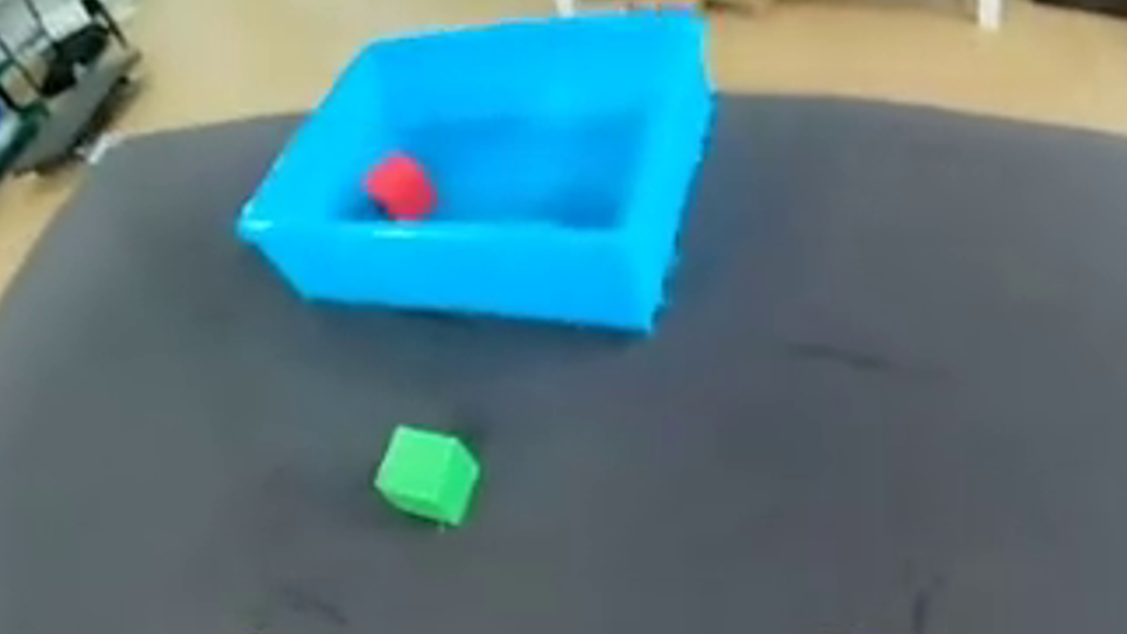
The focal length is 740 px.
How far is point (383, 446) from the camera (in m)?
0.36
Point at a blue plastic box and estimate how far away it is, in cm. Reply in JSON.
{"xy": [554, 134], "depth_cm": 43.6}
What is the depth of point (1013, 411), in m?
0.28
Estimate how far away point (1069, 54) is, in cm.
129.6
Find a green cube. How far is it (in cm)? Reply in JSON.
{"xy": [428, 474], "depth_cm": 30.9}
